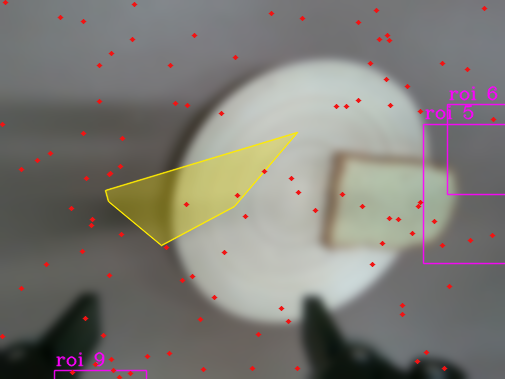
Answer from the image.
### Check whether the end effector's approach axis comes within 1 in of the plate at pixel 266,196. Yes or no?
no

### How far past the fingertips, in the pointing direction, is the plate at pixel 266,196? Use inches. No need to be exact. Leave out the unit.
9

